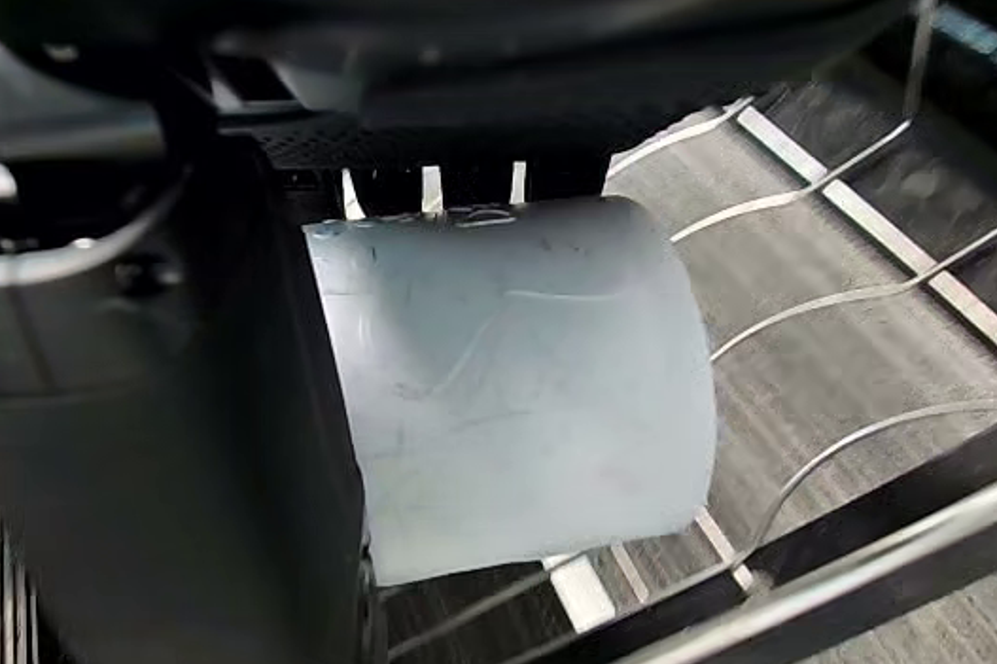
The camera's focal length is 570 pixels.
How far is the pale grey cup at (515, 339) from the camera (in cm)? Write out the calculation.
Actual size: about 5.7 cm
Endpoints: (493, 209), (553, 555)
Apparent size = sqrt((553 - 493)^2 + (555 - 209)^2) = 351 px
Depth = focal length * actual size / apparent size = 570 * 5.7 / 351 = 9.3 cm
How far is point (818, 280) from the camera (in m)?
0.568
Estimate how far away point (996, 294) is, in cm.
49.0
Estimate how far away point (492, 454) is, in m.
0.087
